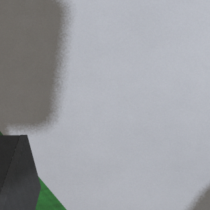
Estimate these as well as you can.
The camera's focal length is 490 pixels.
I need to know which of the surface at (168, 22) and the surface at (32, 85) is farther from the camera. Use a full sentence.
In this photo, of the surface at (168, 22) and the surface at (32, 85), the more distant one is the surface at (32, 85).

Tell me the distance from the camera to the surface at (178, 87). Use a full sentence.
Relative to the camera, the surface at (178, 87) sits at a depth of 201 mm.

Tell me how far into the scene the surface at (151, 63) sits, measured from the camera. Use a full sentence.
Measured from the camera, the surface at (151, 63) is 195 mm away.

